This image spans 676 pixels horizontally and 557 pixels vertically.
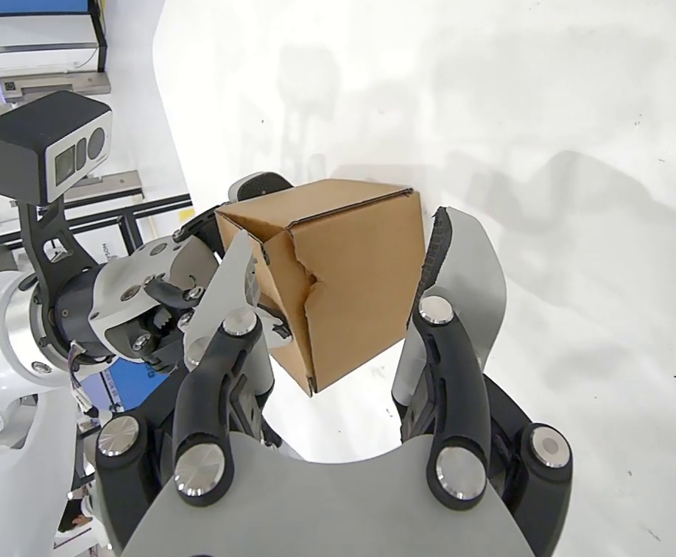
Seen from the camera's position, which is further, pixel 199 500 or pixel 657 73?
pixel 657 73

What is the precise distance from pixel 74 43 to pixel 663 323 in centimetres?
494.5

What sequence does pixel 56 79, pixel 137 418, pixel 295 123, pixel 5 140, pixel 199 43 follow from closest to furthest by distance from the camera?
pixel 137 418 → pixel 5 140 → pixel 295 123 → pixel 199 43 → pixel 56 79

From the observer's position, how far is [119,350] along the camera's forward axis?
0.194m

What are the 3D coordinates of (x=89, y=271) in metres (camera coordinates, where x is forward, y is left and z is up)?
(0.219, 0.154, 0.004)

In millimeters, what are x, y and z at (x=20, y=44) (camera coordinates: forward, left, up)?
(3047, 3114, 2242)

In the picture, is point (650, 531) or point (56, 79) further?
point (56, 79)

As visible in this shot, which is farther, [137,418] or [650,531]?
[650,531]

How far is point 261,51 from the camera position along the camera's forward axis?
0.243 m

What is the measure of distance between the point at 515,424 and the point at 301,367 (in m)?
0.113

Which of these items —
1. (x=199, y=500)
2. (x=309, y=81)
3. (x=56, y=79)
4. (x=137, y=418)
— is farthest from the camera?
(x=56, y=79)

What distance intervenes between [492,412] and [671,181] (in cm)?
9.3

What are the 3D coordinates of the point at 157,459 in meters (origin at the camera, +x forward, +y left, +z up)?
(0.076, 0.037, -0.036)

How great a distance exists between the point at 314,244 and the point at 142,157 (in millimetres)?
4091

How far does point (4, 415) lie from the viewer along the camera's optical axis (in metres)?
0.235

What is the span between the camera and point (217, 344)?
84 mm

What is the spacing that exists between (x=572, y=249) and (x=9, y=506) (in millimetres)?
365

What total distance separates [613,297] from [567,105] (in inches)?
2.83

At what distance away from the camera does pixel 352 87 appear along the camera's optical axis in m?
0.188

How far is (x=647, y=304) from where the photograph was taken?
0.383ft

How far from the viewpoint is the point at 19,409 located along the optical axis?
0.251 metres

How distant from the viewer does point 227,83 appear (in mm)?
301

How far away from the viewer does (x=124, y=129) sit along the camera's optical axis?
3.712 metres
